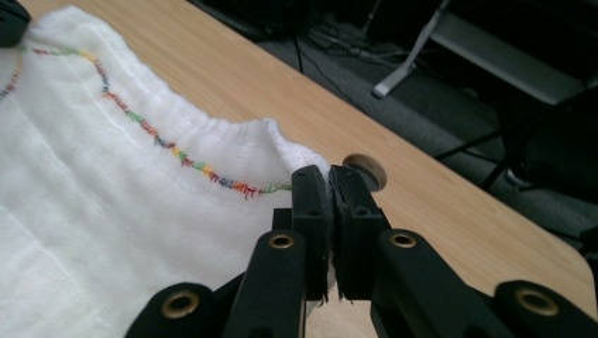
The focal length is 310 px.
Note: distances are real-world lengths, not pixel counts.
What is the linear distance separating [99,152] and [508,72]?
1.777 m

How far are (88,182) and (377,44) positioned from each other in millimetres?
2071

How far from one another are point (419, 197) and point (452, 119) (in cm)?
160.4

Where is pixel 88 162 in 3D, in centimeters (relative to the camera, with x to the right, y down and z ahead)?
(-13.1, -0.4, 19.0)

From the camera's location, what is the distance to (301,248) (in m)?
0.067

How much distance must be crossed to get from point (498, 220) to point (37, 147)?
1.365 feet

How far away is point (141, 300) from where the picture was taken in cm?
17.1

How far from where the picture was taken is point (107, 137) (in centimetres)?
19.1

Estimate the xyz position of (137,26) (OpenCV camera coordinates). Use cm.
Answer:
(-19.4, -17.3, 36.7)

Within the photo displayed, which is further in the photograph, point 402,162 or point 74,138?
point 402,162

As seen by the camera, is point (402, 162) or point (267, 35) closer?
point (402, 162)

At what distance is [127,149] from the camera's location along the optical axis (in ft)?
0.615

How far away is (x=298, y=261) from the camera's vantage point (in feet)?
0.207

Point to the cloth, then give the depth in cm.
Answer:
(90, 204), 18.9 cm

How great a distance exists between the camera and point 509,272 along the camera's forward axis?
11.54 inches

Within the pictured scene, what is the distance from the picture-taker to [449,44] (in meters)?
1.555

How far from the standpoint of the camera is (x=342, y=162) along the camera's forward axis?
1.054 feet

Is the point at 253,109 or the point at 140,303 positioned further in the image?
the point at 253,109
